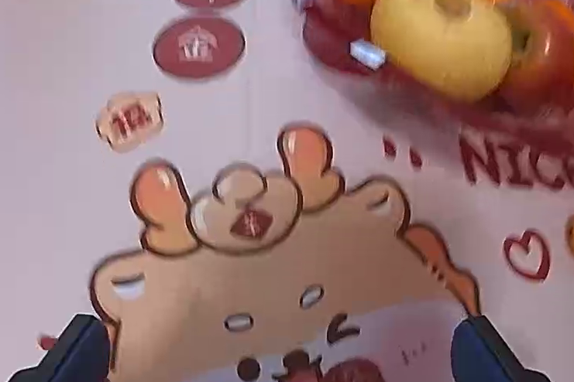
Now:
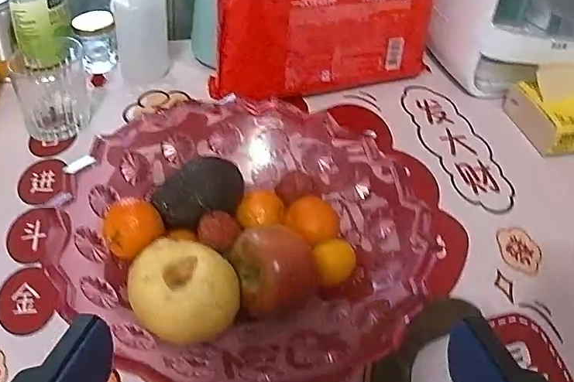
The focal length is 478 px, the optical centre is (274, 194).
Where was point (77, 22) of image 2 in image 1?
out of view
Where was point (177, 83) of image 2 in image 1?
out of view
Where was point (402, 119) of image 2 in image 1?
out of view
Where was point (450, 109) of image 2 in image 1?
out of view
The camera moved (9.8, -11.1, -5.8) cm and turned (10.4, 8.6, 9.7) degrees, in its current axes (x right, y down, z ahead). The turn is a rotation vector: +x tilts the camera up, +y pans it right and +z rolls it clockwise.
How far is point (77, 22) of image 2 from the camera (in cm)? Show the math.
In image 1: out of view, so can't triangulate
Depth ≈ 52.9 cm
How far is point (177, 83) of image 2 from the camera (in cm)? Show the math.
In image 1: out of view, so can't triangulate
Depth ≈ 55.5 cm
